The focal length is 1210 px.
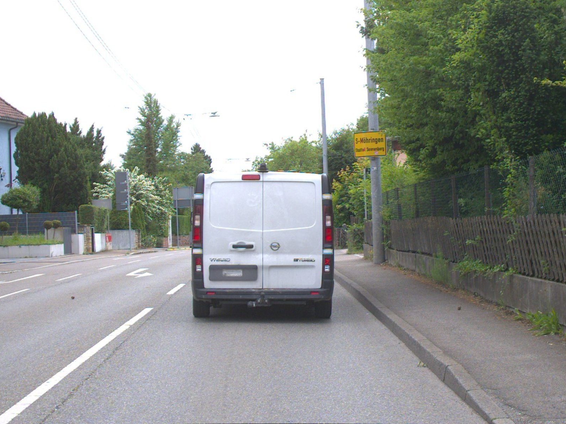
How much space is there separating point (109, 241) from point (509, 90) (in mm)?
48446

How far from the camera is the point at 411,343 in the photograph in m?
13.0

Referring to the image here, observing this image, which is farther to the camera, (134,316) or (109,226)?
(109,226)

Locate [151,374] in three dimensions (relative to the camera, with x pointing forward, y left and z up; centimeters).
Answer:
(1074, 117, -143)

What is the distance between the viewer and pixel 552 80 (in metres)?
14.8

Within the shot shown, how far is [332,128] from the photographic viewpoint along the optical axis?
61.5 m

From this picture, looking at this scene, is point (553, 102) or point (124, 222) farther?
point (124, 222)

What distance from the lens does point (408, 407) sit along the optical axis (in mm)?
9108

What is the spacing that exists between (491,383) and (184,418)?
2562 millimetres

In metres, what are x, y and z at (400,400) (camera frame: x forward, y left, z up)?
(9.55, -0.92, -1.47)

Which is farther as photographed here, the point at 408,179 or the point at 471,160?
the point at 408,179

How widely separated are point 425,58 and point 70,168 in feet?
153

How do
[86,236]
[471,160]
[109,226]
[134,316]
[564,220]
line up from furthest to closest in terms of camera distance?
[109,226]
[86,236]
[471,160]
[134,316]
[564,220]

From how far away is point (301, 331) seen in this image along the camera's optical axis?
1467 centimetres

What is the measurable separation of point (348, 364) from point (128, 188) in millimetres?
67646

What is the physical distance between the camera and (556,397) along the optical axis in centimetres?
893

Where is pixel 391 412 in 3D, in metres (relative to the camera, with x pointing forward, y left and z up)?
(8.92, -0.80, -1.46)

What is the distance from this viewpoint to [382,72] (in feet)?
68.8

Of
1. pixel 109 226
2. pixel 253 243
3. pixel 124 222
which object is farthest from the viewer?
pixel 124 222

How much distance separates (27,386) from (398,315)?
641 cm

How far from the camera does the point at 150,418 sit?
8525 mm

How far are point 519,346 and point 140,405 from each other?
13.9 feet

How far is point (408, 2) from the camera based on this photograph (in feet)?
63.7
